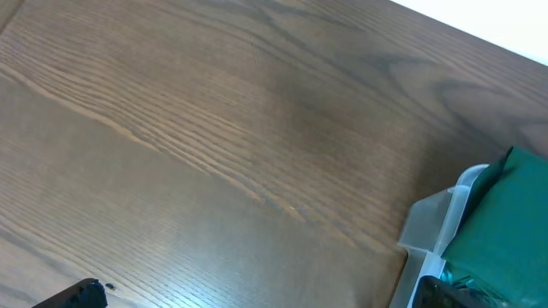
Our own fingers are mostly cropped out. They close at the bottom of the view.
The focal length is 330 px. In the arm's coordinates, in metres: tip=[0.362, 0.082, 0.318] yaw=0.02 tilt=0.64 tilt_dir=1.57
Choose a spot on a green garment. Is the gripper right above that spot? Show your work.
Green garment: pixel (508, 248)
Going straight down, the gripper lands at: (246, 253)
Error right in the image ≈ 0.231 m
Error up in the image ≈ 0.010 m
Image right, in the arm's axes = (cos(yaw), sin(yaw)) = (cos(0.02), sin(0.02)) = (1.000, 0.020)
Image up, in the arm's axes = (-sin(yaw), cos(yaw)) = (-0.020, 1.000)
Move = error right × image right + error up × image up = 0.231 × (1.000, 0.020) + 0.010 × (-0.020, 1.000) = (0.231, 0.015) m
Goal = tip + move = (0.362, 0.082) + (0.231, 0.015) = (0.593, 0.097) m
Length of the move = √(0.231² + 0.015²) = 0.231 m
Lined up (within 0.02 m)? 0.231 ≥ 0.02, so no
